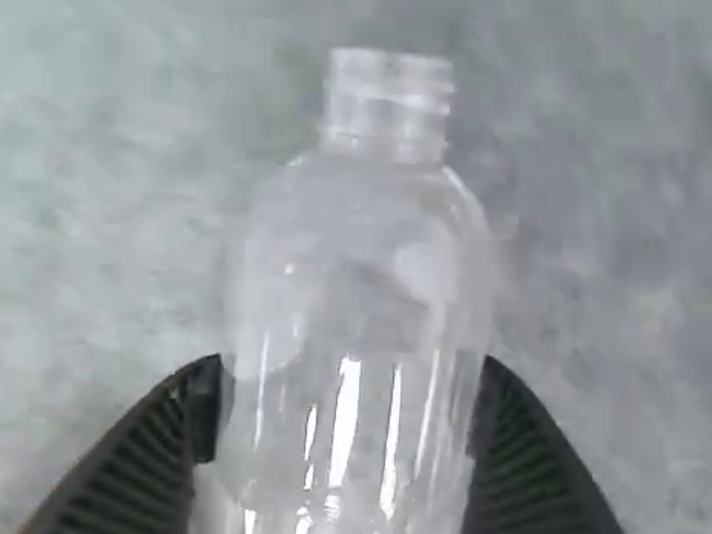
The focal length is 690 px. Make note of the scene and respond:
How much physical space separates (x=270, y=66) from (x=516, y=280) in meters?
0.081

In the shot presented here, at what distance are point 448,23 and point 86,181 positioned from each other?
112 millimetres

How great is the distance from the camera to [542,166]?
15.3 centimetres

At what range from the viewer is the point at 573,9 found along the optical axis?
0.147 metres

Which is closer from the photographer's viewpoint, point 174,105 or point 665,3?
point 665,3

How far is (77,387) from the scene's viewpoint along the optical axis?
20.8cm

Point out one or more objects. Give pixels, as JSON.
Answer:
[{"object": "clear bottle", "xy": [362, 250]}]

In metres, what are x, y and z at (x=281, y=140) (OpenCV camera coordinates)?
(-0.019, -0.032, 0.176)

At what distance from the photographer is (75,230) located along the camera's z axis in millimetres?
203

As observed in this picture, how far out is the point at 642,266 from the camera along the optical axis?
14.9cm

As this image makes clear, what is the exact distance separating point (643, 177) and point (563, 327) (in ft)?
0.121

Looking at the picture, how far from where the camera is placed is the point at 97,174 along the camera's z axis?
198 millimetres

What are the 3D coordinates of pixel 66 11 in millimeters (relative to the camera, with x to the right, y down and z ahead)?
(-82, -72, 198)

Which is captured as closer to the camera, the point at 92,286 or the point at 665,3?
the point at 665,3

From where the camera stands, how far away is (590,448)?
157 millimetres

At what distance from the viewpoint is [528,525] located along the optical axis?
0.299ft

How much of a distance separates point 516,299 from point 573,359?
0.018 m
